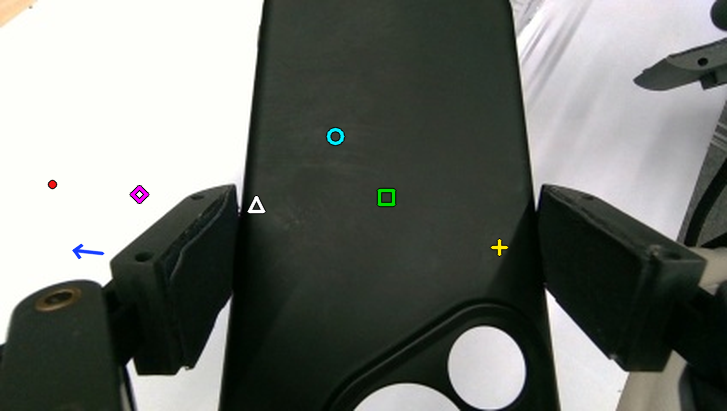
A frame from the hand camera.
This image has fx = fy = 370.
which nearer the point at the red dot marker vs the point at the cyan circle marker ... the point at the cyan circle marker
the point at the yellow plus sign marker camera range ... 3.4 inches
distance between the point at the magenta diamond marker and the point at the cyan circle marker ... 8.2 inches
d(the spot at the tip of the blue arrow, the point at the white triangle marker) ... 8.4 inches
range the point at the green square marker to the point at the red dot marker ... 10.3 inches
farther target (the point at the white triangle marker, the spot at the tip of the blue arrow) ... the spot at the tip of the blue arrow
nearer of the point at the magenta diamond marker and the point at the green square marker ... the point at the green square marker
